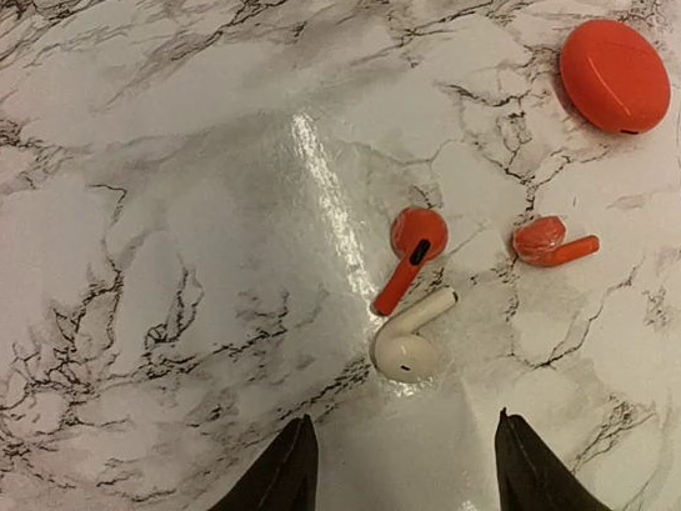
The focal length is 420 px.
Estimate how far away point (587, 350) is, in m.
0.13
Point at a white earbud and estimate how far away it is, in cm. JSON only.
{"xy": [404, 355], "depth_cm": 11.9}
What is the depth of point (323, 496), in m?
0.11
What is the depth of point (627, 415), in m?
0.12
